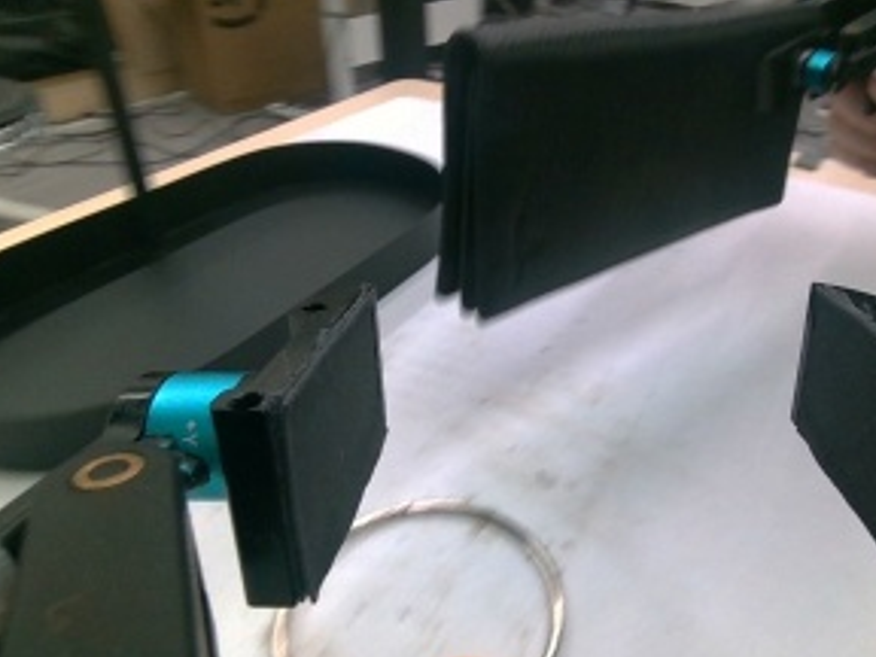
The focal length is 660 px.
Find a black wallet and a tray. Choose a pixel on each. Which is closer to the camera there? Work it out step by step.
Black wallet: at (618, 117), depth ~ 23.3 cm
Tray: at (153, 287), depth ~ 35.7 cm
Compare the depths: 23.3 < 35.7
Answer: black wallet
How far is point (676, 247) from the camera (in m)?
0.420
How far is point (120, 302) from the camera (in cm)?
34.3
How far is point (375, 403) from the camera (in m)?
0.103
